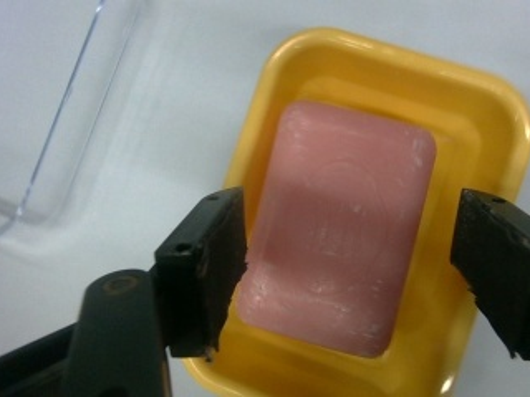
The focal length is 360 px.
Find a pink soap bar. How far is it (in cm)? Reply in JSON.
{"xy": [351, 157], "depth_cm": 11.3}
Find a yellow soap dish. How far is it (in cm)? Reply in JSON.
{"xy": [330, 66], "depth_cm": 13.0}
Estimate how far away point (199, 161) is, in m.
0.159
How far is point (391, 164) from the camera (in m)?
0.112
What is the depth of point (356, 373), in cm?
13.8
